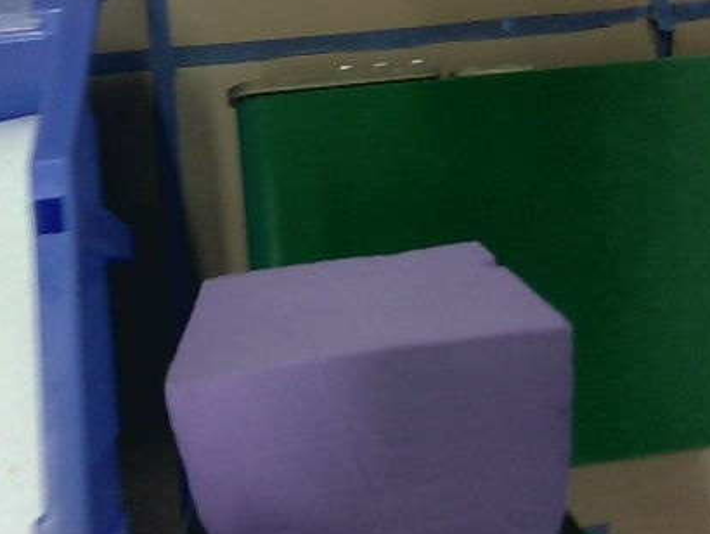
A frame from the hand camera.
Please compute the straight-line distance between the surface at (x=433, y=182) and the surface at (x=127, y=403). I need it in cm. Round it. Format: JSON
=> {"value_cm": 17}
Please determine whether the purple block located at (x=380, y=448) is closer to the camera than the surface at (x=509, y=7). Format: JSON
=> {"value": true}
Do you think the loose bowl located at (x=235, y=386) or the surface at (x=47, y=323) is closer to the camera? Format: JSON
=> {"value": null}
What's the distance to the surface at (x=30, y=397) from the camera position, in cm? Round it. Format: JSON
=> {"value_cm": 32}
